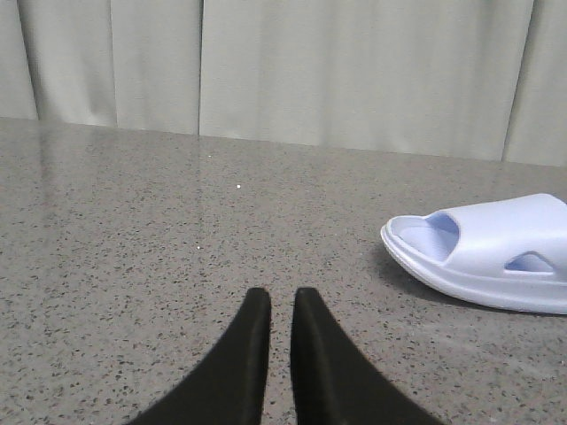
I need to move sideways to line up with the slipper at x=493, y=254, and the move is 5.3 inches to the right.
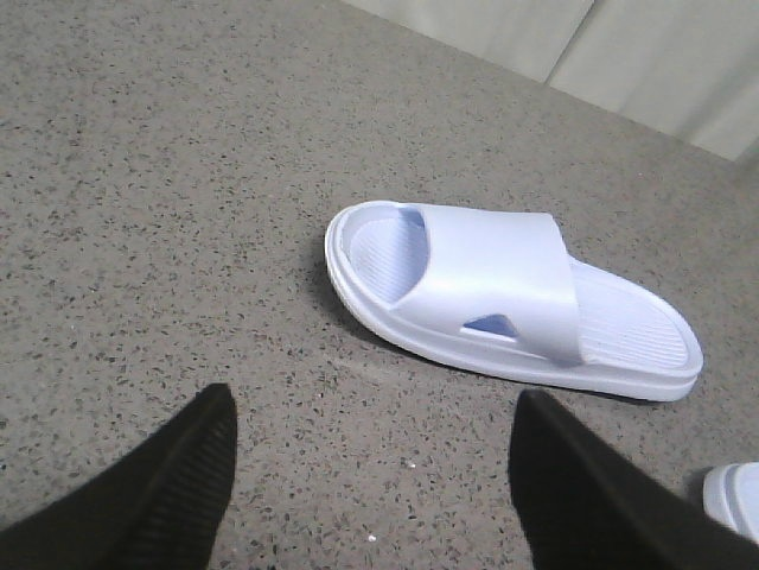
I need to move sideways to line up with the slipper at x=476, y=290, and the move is 1.9 inches to the right.
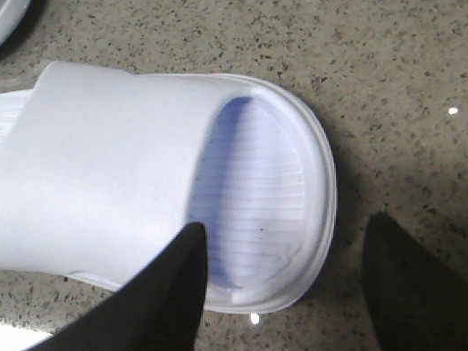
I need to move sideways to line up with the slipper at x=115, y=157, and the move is 2.5 inches to the left.
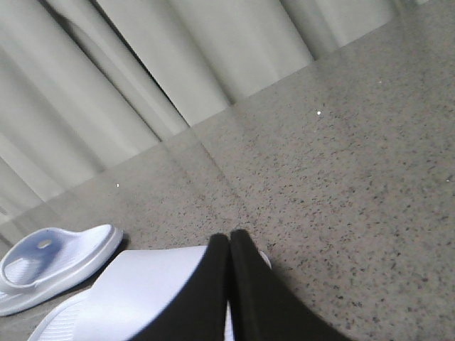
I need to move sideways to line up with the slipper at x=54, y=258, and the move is 8.4 inches to the left.
